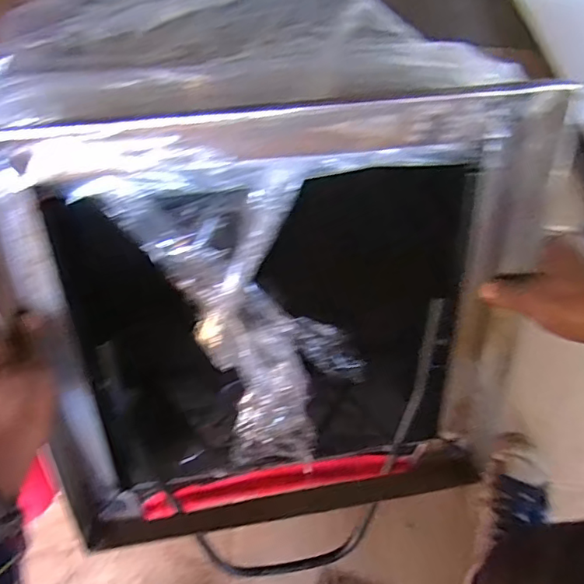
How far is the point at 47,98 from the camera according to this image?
0.414 meters

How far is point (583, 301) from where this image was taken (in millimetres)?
373

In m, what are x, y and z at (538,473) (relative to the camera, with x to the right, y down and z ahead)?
(0.321, 0.240, 0.691)

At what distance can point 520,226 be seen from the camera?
439 millimetres

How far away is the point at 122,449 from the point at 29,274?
194 mm

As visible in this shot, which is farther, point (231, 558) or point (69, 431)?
point (231, 558)

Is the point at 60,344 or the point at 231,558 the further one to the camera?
the point at 231,558

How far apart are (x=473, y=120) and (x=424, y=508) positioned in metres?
0.509

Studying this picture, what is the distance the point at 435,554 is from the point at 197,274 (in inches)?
19.77

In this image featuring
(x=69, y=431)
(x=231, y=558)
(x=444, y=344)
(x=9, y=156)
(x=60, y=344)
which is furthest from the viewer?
(x=231, y=558)

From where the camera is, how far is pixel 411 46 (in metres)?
0.493

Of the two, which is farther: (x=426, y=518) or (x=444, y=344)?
(x=426, y=518)

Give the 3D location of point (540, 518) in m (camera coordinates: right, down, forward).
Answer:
(0.312, 0.286, 0.660)

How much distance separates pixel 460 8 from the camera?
112.1 centimetres

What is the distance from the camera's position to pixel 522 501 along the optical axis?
0.668 meters

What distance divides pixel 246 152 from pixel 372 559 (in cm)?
55.1

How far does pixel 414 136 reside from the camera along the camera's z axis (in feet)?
1.283

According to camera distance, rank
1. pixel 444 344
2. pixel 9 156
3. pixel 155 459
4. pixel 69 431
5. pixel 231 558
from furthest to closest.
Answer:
pixel 155 459 → pixel 231 558 → pixel 444 344 → pixel 69 431 → pixel 9 156

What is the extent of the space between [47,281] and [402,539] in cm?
55.5

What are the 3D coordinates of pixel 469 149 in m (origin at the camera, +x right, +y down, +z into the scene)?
(0.129, -0.103, 0.407)

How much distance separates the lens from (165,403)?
0.907 meters

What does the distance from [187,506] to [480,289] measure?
0.362 metres

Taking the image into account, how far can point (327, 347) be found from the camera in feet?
1.761
